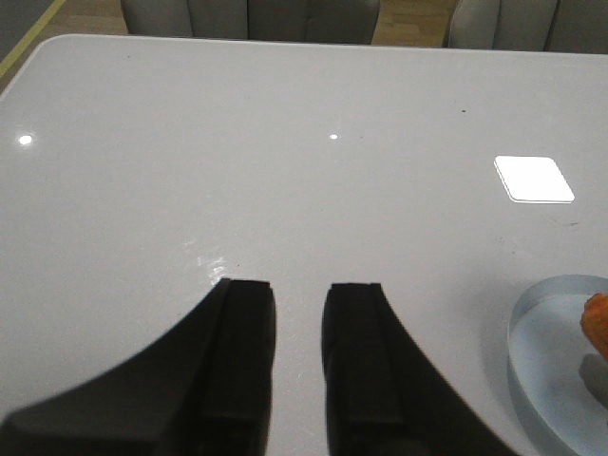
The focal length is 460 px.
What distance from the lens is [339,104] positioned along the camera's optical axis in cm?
66.5

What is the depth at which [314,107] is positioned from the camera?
65.6cm

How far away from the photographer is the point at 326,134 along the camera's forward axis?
614 millimetres

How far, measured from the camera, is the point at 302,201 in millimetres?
521

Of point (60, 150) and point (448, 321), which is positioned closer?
point (448, 321)

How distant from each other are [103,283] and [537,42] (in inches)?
36.92

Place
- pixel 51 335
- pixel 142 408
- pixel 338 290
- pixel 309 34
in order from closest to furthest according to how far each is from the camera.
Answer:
pixel 142 408 → pixel 338 290 → pixel 51 335 → pixel 309 34

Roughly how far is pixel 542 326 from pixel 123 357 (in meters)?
0.363

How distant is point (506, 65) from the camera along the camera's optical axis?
0.772 m

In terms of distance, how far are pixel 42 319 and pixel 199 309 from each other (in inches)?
14.63

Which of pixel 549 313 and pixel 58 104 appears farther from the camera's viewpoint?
pixel 58 104

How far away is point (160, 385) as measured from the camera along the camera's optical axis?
0.072 m

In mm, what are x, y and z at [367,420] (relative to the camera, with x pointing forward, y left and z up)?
(71, -9, -32)

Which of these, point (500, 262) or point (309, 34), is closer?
point (500, 262)

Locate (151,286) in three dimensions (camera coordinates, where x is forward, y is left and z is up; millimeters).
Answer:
(432, 142, -74)

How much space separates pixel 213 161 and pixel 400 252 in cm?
24.7

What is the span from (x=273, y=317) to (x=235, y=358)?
2.2cm

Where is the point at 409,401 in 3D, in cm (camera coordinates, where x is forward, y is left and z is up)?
(7.5, -1.7, -3.1)

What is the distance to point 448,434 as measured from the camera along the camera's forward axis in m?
0.068

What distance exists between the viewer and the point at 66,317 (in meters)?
0.405

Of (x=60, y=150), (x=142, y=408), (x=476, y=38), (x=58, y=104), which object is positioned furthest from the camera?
(x=476, y=38)

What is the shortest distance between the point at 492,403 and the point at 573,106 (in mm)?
503

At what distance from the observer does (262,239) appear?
0.479m
